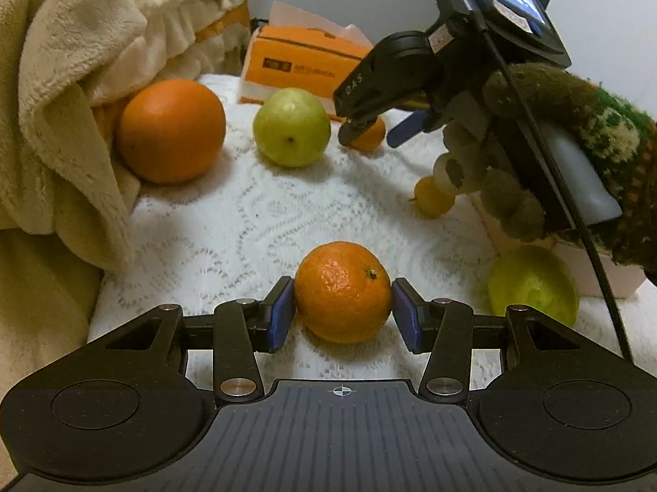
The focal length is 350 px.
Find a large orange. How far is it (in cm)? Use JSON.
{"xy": [340, 289], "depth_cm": 12.7}
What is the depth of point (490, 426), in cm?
4.8
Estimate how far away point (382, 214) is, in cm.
25.7
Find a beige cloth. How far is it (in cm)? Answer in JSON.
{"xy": [76, 17], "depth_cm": 7.9}
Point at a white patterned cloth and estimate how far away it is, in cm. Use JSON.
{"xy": [213, 239], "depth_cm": 18.7}
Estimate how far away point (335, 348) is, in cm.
15.7
